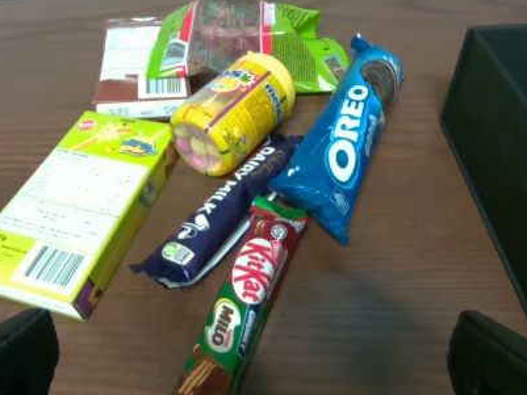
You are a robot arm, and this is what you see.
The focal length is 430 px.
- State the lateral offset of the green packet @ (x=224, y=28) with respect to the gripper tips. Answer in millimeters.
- Left: 24 millimeters.
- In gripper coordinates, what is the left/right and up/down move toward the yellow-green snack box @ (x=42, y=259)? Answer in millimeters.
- Left: 116 millimeters and down: 72 millimeters.
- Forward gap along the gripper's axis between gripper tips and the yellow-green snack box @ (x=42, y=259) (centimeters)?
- 12.5 centimeters.
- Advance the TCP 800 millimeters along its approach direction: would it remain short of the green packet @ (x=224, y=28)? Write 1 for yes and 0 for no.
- 0
